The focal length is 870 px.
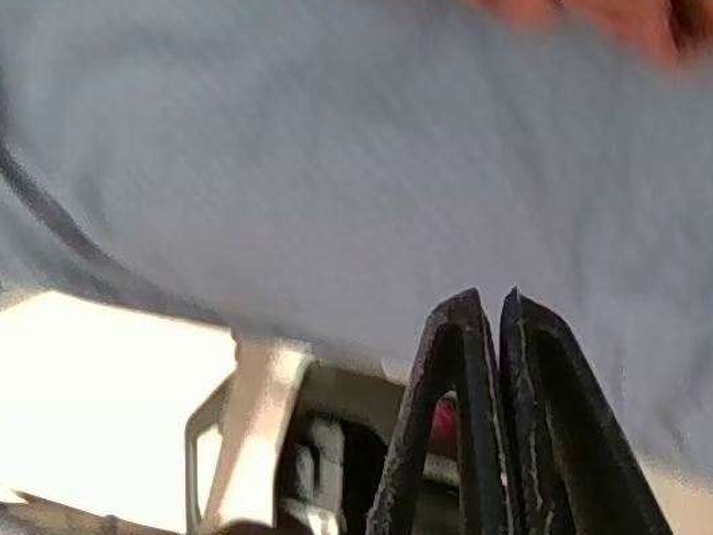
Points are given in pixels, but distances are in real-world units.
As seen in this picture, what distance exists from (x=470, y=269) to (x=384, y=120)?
0.188ft

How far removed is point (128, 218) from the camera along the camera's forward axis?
384mm

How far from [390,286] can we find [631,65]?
0.379ft

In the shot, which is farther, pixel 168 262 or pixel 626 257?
pixel 168 262

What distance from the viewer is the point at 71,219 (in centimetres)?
40.3

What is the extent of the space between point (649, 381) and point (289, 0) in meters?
0.17

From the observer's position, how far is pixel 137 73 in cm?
35.0

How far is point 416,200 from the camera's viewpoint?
0.30 meters

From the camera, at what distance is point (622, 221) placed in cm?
25.6

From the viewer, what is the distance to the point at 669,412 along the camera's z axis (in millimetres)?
273

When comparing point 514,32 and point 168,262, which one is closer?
point 514,32

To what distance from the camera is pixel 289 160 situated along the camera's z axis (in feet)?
1.05

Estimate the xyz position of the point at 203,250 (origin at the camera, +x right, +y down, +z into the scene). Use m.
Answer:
(-0.064, -0.006, 0.370)

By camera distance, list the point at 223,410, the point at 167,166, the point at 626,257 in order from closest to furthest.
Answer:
1. the point at 626,257
2. the point at 167,166
3. the point at 223,410

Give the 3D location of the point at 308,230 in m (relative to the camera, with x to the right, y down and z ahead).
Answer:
(-0.018, -0.013, 0.327)

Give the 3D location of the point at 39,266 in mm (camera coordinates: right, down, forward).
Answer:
(-156, 1, 443)

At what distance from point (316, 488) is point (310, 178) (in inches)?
21.91

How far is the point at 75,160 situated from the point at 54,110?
0.071 ft

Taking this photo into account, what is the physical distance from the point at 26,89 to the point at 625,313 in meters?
0.27

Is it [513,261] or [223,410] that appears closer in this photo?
[513,261]

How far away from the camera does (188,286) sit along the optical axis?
0.41m

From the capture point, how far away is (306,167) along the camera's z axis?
1.044 feet

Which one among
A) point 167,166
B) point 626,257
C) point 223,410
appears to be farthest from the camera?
point 223,410
